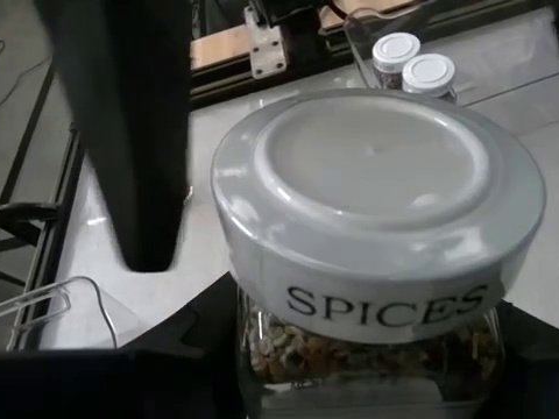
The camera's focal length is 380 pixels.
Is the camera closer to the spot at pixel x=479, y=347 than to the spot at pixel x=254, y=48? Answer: Yes
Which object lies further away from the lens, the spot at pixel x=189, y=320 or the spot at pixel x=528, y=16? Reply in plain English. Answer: It's the spot at pixel x=528, y=16.
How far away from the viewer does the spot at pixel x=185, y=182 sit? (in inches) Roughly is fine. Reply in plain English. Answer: I'd say 3 inches.
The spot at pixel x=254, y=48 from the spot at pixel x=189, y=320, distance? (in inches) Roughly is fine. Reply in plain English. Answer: roughly 23 inches
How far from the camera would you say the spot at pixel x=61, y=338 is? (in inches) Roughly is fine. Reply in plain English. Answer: Roughly 17 inches.
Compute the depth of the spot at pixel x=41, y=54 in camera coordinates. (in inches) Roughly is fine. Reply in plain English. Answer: Roughly 115 inches.
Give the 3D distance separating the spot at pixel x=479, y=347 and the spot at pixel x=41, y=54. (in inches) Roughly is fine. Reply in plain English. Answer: Best guess: 141 inches.
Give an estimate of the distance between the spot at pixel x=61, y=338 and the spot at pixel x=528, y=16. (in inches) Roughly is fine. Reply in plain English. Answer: Around 28 inches.
